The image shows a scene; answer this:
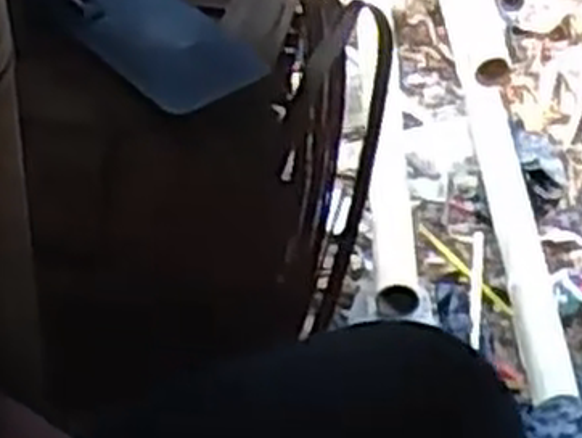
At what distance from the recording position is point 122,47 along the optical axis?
66.9 cm

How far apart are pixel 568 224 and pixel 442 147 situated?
242 millimetres

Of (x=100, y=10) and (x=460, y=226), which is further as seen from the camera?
(x=460, y=226)

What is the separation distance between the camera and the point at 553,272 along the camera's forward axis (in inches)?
72.29

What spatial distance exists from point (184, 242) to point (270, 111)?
0.290 ft

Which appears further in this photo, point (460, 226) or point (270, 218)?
point (460, 226)

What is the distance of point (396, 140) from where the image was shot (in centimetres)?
197.6

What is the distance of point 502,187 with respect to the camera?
1984 millimetres

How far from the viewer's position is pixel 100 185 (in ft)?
2.081

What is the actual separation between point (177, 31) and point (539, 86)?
159.2 cm

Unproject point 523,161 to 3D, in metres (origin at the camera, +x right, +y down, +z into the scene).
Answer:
(0.393, -0.098, 2.022)

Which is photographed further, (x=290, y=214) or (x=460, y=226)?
(x=460, y=226)

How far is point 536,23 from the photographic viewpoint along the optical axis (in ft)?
7.638

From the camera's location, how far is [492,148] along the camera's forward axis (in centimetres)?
203.8

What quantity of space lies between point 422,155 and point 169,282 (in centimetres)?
139.3

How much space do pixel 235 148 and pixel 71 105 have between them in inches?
3.67

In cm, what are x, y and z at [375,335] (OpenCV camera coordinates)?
(4.3, 6.0, 61.4)

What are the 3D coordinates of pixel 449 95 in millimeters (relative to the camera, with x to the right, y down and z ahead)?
(280, -219, 2100)

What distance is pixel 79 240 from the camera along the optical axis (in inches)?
24.78

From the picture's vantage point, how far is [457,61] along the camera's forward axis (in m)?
2.298

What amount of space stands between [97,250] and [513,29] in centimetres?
173.5
